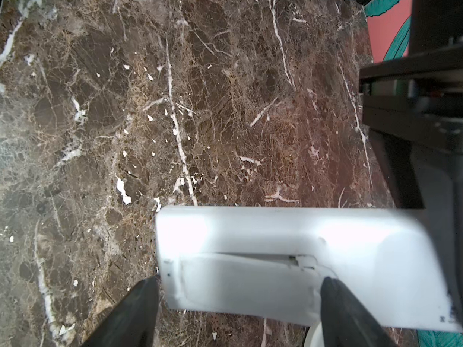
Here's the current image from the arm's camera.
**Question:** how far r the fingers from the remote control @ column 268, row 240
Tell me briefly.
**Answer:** 24 mm.

